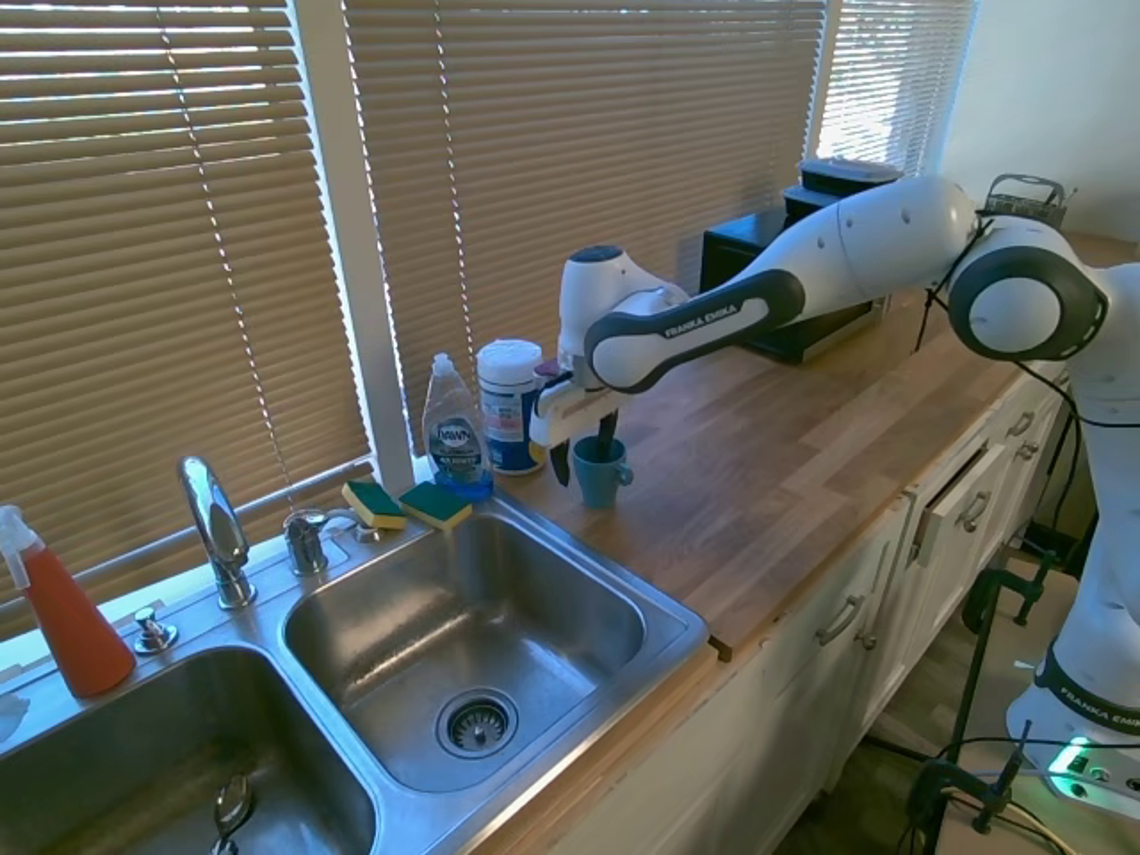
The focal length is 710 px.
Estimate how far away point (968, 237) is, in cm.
67.7
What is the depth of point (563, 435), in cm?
98.7
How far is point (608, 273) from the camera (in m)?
0.880
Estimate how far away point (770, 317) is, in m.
0.743
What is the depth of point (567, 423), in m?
0.981
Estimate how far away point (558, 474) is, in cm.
106.2
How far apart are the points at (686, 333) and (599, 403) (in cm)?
26.6
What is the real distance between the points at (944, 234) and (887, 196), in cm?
6.6
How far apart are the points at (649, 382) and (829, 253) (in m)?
0.234
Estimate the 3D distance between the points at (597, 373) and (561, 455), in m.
0.217
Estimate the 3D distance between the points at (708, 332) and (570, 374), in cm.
24.4
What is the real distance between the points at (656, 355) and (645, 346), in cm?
1.6
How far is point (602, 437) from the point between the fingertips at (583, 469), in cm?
5.8
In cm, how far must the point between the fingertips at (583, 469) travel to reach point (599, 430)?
6.5
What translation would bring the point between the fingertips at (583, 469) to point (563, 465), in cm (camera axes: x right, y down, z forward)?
-3.0, -0.9, -6.3
